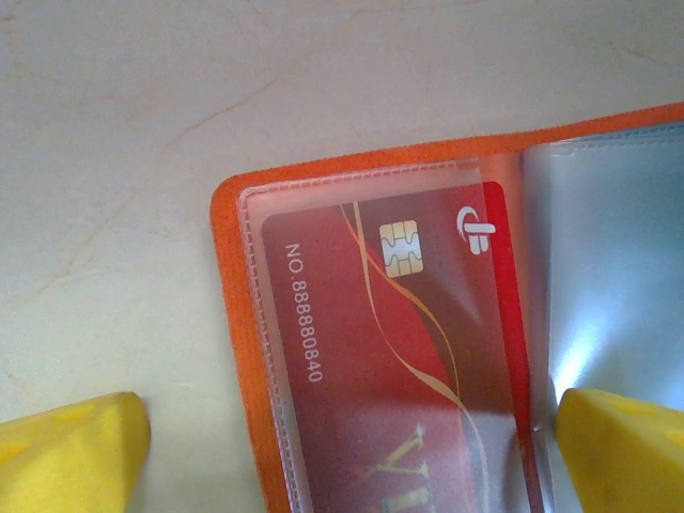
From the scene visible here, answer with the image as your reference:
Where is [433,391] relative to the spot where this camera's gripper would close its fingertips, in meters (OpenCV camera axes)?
(0.018, -0.005, -0.003)

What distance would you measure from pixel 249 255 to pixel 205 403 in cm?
3.7

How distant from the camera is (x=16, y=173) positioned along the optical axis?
9.2 centimetres

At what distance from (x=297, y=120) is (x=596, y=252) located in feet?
0.25

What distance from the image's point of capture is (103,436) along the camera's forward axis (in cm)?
8.0

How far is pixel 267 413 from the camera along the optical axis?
0.290 ft

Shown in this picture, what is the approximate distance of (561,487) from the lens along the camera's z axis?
97 mm

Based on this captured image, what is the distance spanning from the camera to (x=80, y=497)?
7.3 centimetres

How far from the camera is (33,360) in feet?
0.30

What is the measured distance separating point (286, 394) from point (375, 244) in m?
0.04

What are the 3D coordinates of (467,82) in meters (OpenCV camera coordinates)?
(0.030, -0.042, 0.101)

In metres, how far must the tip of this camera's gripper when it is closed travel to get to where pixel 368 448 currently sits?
0.009

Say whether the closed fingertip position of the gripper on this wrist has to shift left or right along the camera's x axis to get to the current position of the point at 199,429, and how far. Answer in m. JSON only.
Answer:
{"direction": "left", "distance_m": 0.034}

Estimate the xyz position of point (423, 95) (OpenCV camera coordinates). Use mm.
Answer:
(19, -38, 100)

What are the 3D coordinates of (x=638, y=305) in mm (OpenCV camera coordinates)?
(69, 11, 97)

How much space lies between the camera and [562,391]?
0.10 m

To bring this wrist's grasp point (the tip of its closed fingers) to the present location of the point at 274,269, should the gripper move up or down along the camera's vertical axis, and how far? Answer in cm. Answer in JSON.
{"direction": "up", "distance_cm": 3.2}

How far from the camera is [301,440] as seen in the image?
0.09 meters

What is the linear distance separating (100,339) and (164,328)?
1.4 centimetres

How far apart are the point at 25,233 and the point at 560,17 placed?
136mm

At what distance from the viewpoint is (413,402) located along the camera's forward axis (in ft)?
0.29

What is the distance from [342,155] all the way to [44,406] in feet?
0.29
